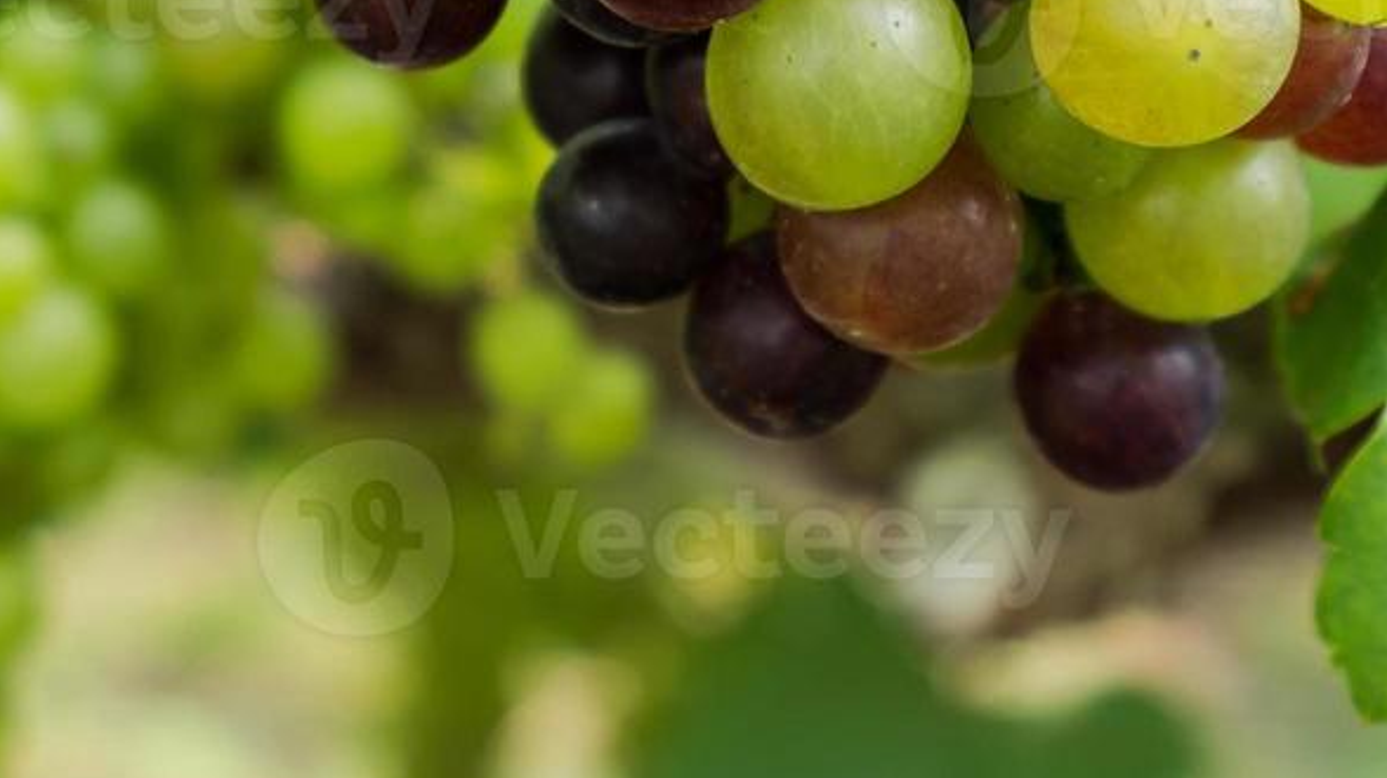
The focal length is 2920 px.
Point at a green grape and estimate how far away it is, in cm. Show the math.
Position in the image: (1166, 20)
Endpoints: (1029, 27), (1300, 15)
Size in the image = sqrt((1300 - 1029)^2 + (27 - 15)^2) = 271 px
Real size ≈ 1.9 cm
Depth = focal length * real size / size in the image = 2920 * 1.9 / 271 = 20.5 cm
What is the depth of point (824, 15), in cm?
20.4
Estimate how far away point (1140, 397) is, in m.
0.23
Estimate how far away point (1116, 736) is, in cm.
57.0
